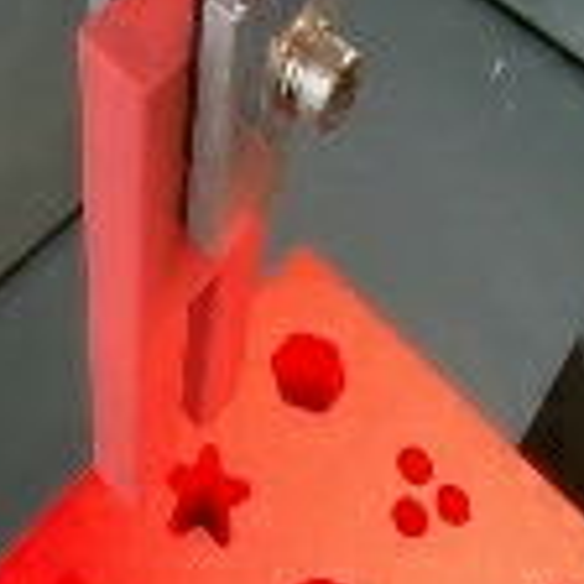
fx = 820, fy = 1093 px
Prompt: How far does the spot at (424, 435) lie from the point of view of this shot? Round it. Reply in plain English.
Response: Its depth is about 38 centimetres.

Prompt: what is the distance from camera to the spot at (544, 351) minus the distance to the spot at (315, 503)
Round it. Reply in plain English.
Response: Roughly 13 centimetres farther from the camera.

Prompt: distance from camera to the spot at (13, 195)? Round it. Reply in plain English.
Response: 44 centimetres, roughly.

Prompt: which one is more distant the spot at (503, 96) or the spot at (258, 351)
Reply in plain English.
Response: Farther: the spot at (503, 96)

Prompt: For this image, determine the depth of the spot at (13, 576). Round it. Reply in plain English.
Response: It's about 32 centimetres away.

